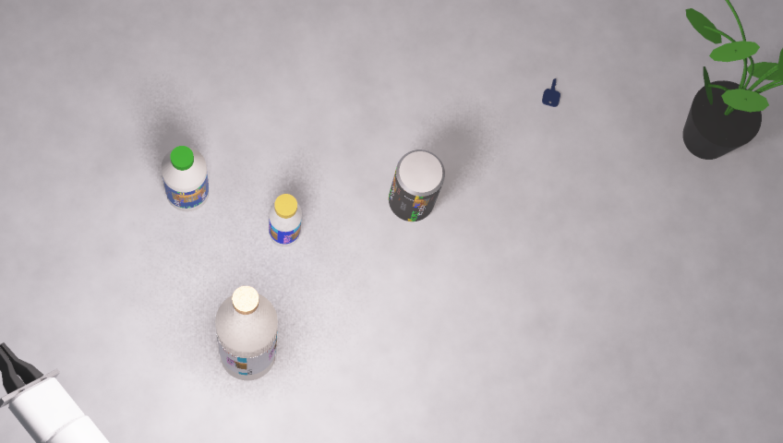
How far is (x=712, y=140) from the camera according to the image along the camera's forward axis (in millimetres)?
1887

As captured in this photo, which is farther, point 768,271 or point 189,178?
point 768,271

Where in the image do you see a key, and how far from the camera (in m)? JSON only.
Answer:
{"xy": [551, 95], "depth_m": 1.982}

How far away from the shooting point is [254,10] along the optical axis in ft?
6.504

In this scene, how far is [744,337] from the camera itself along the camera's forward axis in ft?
6.237

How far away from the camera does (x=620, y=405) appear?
1855mm

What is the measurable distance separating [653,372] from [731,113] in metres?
0.380

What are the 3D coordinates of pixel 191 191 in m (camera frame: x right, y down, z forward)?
(-0.267, -0.040, 1.803)

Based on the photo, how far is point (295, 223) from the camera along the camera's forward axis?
1.798 meters

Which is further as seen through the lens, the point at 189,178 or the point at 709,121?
the point at 709,121

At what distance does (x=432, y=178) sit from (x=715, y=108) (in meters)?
0.426

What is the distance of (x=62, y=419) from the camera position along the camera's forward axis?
150.0cm

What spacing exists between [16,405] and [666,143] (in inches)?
39.52

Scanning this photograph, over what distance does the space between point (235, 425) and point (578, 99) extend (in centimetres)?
68.7

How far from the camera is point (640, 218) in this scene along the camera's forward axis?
76.39 inches

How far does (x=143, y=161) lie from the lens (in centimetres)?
189.7

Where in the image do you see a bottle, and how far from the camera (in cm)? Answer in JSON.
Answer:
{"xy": [246, 334], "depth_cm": 161.4}

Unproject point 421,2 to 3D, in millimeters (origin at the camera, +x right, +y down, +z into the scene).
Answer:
(45, -326, 2011)
